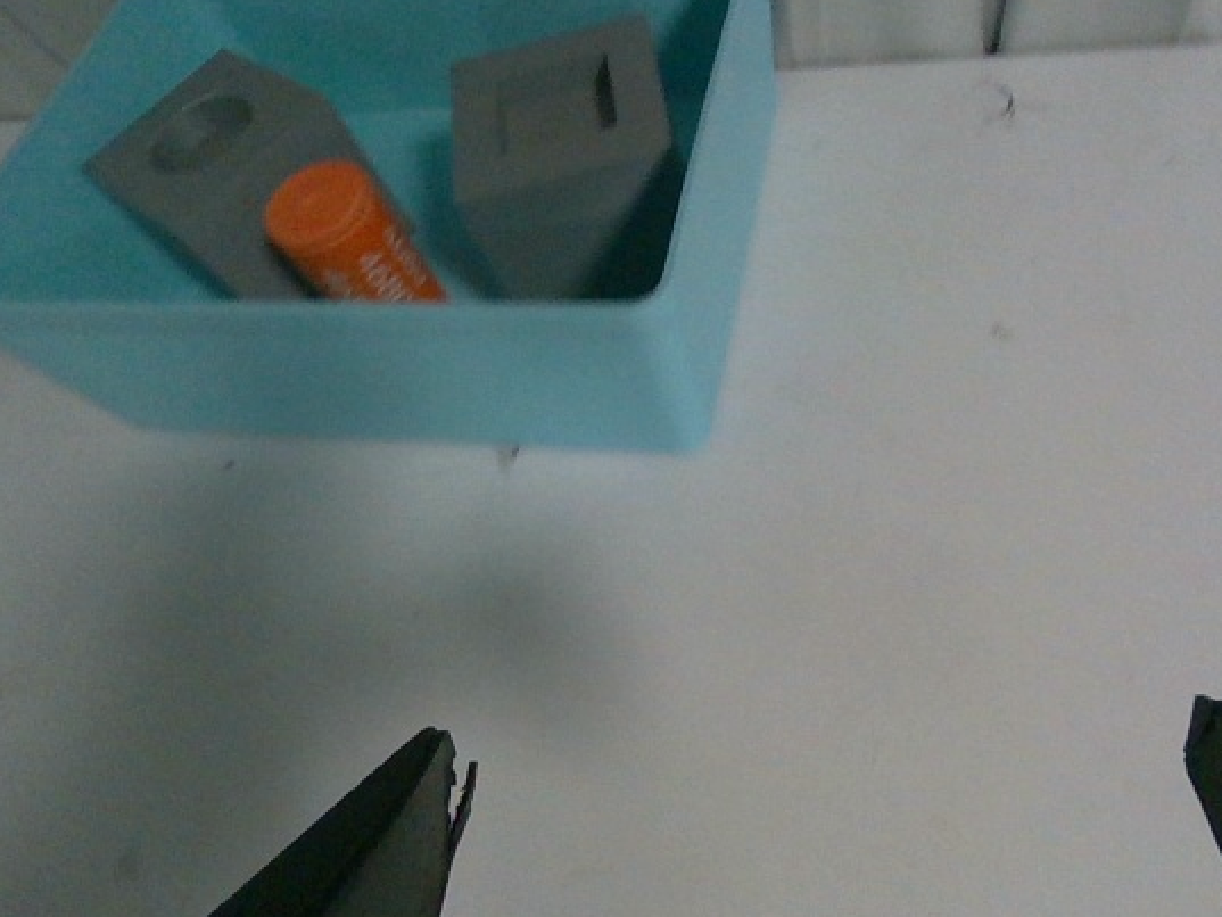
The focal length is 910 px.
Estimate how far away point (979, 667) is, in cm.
32.3
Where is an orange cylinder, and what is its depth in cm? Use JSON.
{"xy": [344, 230], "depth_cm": 36.1}
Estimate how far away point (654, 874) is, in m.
0.309
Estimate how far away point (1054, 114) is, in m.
0.429
